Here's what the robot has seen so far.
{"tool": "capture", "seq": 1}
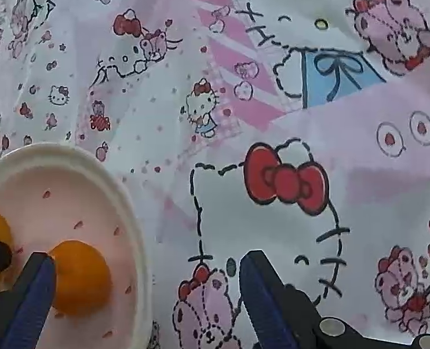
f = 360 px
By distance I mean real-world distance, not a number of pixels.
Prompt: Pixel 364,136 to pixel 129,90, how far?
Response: 15.7 centimeters

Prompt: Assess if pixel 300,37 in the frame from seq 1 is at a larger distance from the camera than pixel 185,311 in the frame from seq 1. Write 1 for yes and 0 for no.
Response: 1

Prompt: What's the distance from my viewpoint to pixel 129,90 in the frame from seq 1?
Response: 23.9 centimeters

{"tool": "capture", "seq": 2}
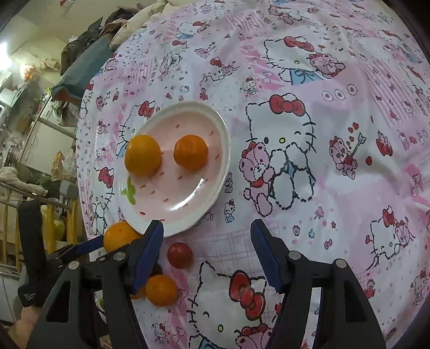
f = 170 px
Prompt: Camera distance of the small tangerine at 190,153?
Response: 19.5 centimeters

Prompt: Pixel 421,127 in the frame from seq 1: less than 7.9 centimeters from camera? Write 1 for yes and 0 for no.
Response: 0

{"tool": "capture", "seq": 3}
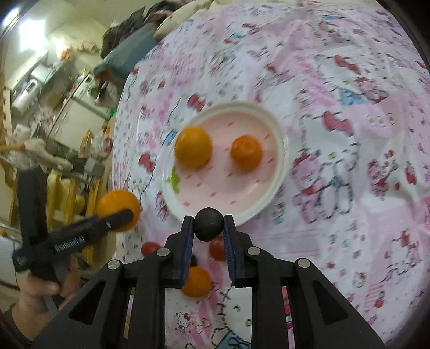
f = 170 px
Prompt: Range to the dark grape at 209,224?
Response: 11.2 centimeters

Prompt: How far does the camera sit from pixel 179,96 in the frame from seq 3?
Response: 35.1 centimeters

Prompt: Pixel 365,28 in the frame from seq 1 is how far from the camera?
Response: 19.1 centimeters

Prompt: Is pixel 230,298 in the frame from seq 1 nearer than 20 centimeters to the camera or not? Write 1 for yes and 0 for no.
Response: 1

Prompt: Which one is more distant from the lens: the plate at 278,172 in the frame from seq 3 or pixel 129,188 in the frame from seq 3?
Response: pixel 129,188 in the frame from seq 3

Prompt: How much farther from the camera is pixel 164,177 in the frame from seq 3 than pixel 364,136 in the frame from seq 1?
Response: 9.4 centimeters

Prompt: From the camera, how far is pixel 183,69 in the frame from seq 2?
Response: 28.7 centimeters

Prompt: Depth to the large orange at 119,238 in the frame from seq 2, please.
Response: 18.9 centimeters

